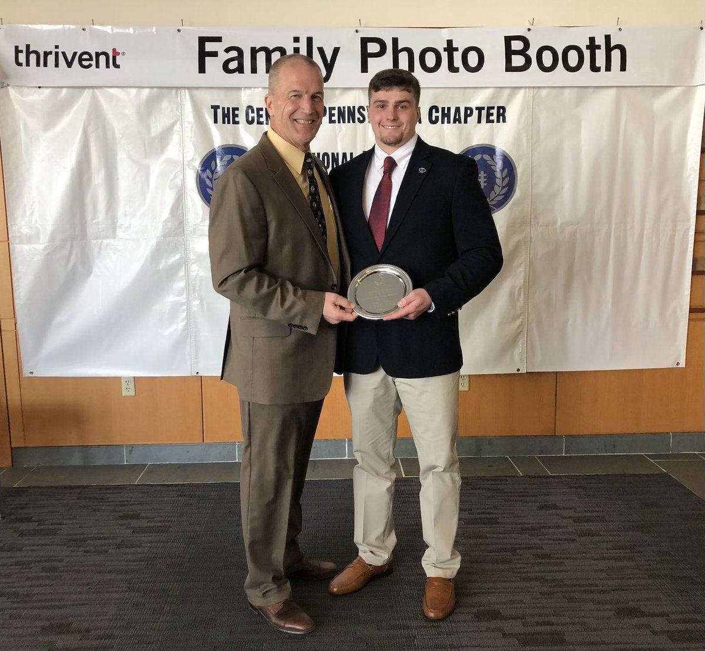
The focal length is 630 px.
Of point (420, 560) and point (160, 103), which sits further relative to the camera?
point (160, 103)

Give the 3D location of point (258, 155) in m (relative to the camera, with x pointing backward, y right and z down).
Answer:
(-1.92, -0.29, -0.52)

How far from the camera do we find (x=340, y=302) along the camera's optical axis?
1.88m

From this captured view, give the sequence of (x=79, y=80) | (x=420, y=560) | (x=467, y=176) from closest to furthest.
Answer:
(x=467, y=176) < (x=420, y=560) < (x=79, y=80)

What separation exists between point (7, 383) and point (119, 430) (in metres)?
0.67

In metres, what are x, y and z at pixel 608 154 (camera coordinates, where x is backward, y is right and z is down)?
(-3.35, 1.37, -0.91)

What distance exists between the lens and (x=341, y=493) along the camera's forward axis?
312cm

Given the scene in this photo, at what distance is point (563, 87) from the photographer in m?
3.27

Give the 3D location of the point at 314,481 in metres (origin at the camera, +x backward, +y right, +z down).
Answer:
(-3.27, -0.20, 0.82)

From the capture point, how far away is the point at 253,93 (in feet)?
10.6

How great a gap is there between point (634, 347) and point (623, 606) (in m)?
1.75

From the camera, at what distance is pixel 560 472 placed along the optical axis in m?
3.39

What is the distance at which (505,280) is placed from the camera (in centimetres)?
342

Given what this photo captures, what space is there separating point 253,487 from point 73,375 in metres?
1.90

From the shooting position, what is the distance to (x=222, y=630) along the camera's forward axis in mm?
2061

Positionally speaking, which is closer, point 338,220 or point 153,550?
point 338,220

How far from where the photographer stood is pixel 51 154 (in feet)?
10.7

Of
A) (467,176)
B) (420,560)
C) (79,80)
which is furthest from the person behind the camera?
(79,80)

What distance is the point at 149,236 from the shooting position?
333cm

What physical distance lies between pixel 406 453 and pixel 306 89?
2298 millimetres

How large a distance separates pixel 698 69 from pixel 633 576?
2587 mm

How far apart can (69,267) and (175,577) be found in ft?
5.94

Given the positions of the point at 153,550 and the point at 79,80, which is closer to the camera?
the point at 153,550
